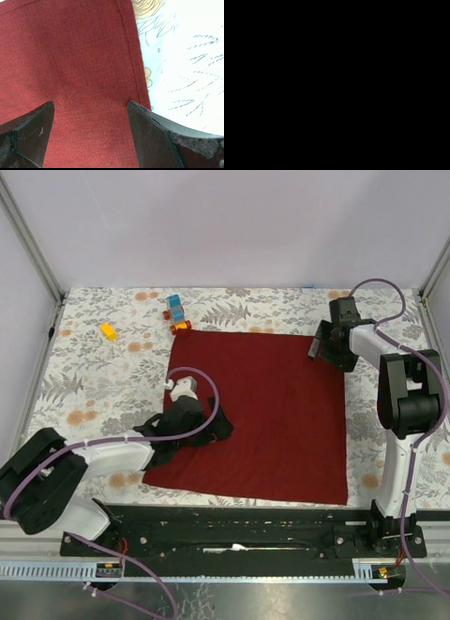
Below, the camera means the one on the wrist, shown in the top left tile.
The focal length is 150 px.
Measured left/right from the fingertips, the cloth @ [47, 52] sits 1.6 in left.
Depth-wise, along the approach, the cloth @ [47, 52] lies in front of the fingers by 1.4 in.
